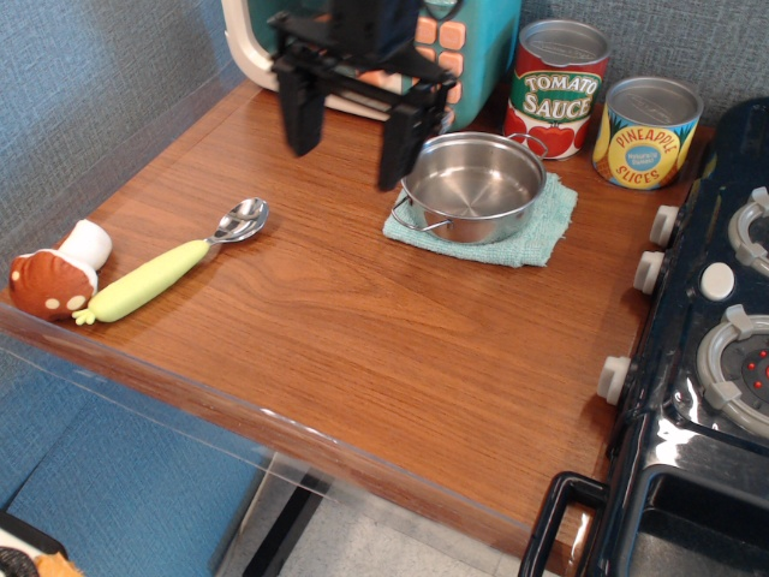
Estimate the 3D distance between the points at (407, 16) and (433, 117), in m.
0.05
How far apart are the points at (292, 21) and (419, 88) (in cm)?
7.6
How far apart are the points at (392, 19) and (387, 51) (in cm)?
1.5
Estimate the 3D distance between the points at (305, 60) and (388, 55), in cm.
4.7
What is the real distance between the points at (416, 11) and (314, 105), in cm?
7.3
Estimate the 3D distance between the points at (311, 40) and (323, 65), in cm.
2.2
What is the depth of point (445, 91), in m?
0.35
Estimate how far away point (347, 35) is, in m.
0.34
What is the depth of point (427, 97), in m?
0.35
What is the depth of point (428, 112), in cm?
35.4
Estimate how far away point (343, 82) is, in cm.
36.7
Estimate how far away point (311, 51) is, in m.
0.37
